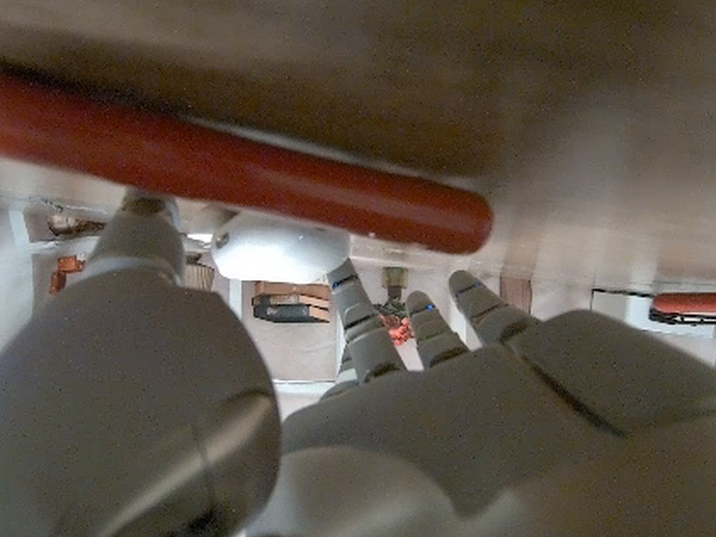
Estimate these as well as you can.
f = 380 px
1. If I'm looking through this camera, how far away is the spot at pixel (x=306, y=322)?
Around 590 mm.
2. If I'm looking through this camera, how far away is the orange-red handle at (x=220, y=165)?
Around 58 mm.
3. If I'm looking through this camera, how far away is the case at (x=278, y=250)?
Around 139 mm.
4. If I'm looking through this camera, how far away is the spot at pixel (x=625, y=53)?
Around 36 mm.
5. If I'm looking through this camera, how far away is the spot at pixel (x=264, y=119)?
Around 61 mm.
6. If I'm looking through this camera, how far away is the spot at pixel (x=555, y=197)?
Around 90 mm.
